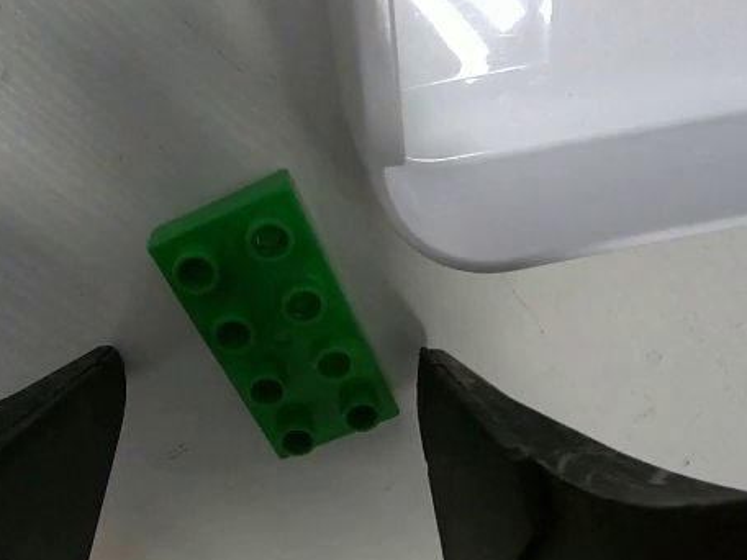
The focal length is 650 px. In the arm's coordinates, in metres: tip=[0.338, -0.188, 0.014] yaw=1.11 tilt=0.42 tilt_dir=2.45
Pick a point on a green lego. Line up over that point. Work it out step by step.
Green lego: at (243, 262)
Going straight down, the gripper lands at: (267, 361)
Offset right in the picture ≈ -0.005 m
Offset up in the picture ≈ 0.029 m
Picture right, in the arm's axes = (cos(yaw), sin(yaw)) = (cos(1.11), sin(1.11)) = (0.445, 0.896)
Picture up, in the arm's axes = (-sin(yaw), cos(yaw)) = (-0.896, 0.445)
Move = offset right × picture right + offset up × picture up = -0.005 × (0.445, 0.896) + 0.029 × (-0.896, 0.445) = (-0.028, 0.008) m
New position = tip + move = (0.338, -0.188) + (-0.028, 0.008) = (0.310, -0.180) m
Distance to move = √((-0.028)² + 0.008²) = 0.029 m
Lined up before the move (within 0.02 m)? 0.029 ≥ 0.02, so no
